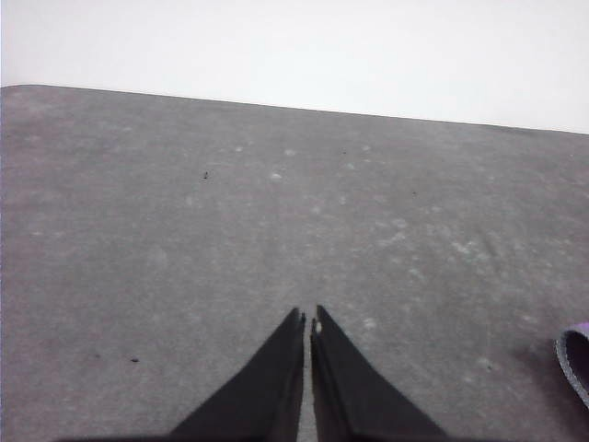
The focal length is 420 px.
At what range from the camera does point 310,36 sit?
25.38 inches

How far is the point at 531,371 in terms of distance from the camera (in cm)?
27.4

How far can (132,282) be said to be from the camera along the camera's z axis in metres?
0.306

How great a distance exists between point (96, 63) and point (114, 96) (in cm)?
5.5

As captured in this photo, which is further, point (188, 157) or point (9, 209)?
point (188, 157)

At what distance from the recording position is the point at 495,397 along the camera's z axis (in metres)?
0.254

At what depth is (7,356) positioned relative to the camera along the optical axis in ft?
0.791

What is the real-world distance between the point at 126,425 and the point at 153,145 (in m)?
0.373

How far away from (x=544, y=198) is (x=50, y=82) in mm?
736

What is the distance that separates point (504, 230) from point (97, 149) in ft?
1.506

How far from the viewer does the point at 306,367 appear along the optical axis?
9.86 inches

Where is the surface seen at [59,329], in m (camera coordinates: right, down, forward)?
(-0.154, 0.068, 0.263)

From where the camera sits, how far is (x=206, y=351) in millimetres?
260

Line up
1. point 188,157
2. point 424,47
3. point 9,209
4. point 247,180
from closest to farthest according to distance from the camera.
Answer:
point 9,209, point 247,180, point 188,157, point 424,47

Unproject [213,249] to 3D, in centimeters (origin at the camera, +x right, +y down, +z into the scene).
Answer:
(-7.8, 2.4, 35.0)

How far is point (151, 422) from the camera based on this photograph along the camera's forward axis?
0.714 feet

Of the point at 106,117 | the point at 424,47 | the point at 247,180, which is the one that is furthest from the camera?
the point at 424,47

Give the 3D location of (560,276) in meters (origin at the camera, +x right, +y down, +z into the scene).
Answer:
(0.224, 0.050, 0.370)

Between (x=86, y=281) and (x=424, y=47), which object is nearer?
(x=86, y=281)

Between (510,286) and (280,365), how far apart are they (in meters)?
0.313

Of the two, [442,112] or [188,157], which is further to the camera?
[442,112]

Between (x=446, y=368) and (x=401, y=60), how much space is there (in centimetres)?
53.6

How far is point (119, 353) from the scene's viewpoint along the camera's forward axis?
25.2cm
